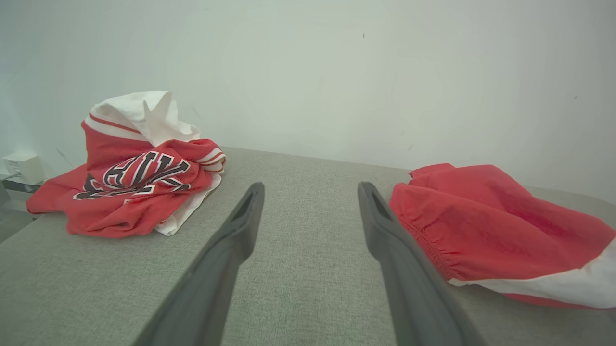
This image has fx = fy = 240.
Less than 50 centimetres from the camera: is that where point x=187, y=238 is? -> yes
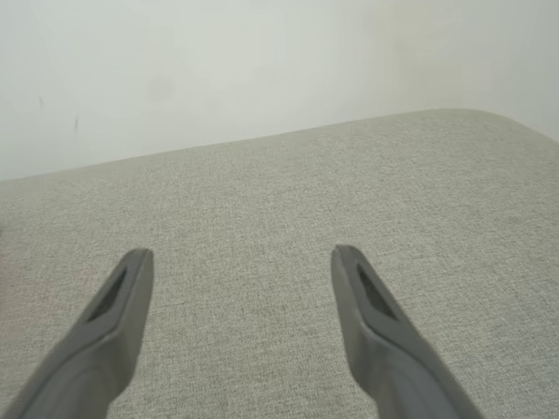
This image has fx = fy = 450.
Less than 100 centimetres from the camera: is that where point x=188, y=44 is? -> yes
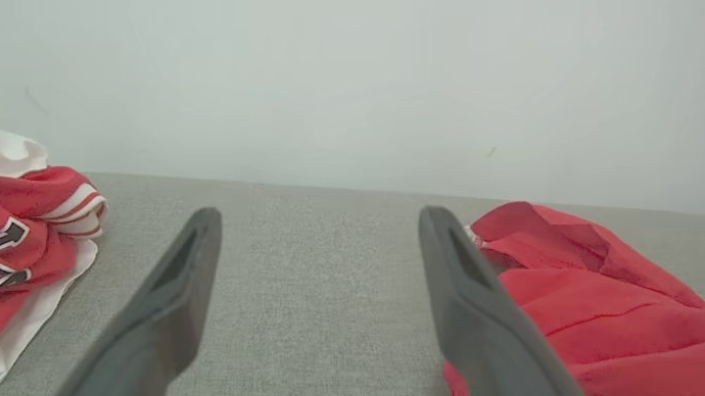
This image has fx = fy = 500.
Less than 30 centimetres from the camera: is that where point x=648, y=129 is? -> no
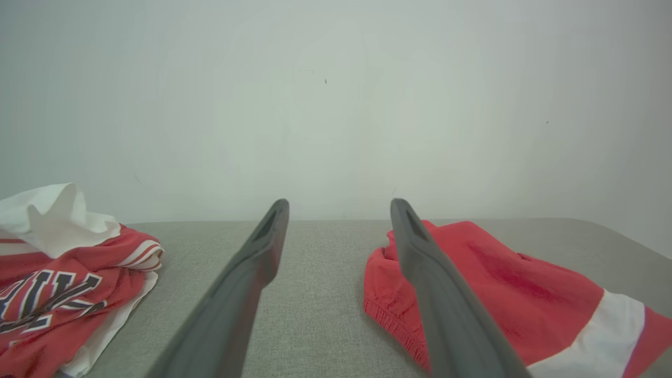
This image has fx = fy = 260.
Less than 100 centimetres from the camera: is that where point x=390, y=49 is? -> yes
